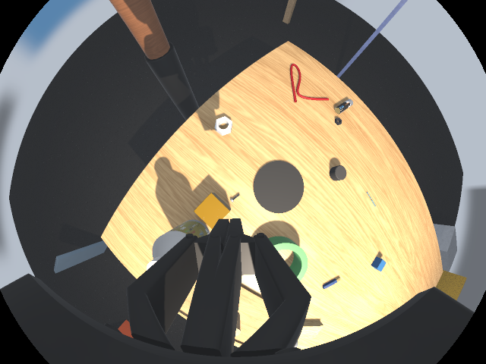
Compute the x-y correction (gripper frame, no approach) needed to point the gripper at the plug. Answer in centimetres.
22.5 to the right, 21.0 down
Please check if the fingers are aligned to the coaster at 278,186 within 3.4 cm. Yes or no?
no
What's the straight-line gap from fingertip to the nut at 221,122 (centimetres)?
24.6
